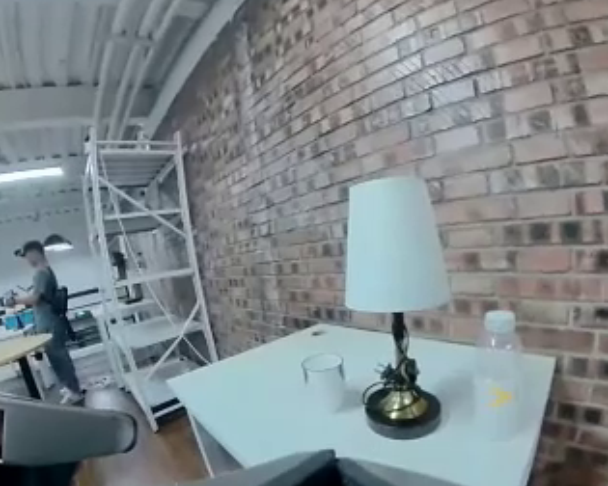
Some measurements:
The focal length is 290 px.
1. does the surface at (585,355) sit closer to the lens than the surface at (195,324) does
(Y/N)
Y
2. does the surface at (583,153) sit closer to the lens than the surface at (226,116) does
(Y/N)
Y
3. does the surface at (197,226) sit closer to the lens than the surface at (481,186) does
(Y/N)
N
